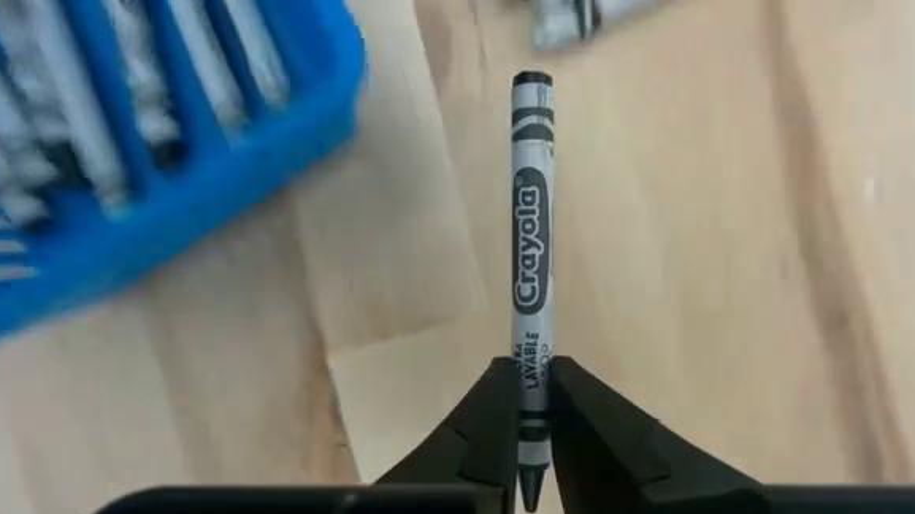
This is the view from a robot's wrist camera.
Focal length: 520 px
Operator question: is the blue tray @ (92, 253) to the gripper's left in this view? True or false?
true
